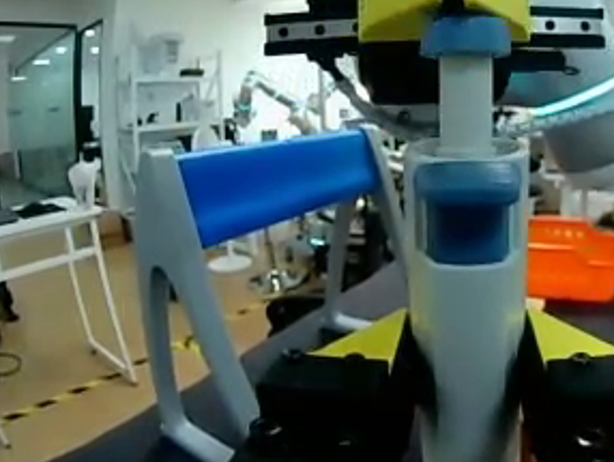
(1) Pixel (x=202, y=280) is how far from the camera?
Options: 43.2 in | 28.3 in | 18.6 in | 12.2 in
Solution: 12.2 in
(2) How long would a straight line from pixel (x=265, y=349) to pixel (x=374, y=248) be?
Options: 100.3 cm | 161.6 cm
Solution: 100.3 cm
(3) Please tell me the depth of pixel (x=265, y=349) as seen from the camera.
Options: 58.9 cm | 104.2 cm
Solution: 58.9 cm
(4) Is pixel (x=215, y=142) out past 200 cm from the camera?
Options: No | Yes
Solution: Yes
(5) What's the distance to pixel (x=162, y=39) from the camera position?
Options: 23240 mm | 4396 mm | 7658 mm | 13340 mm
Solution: 4396 mm
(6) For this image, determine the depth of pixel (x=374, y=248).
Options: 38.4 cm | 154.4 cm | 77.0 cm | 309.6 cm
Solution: 154.4 cm
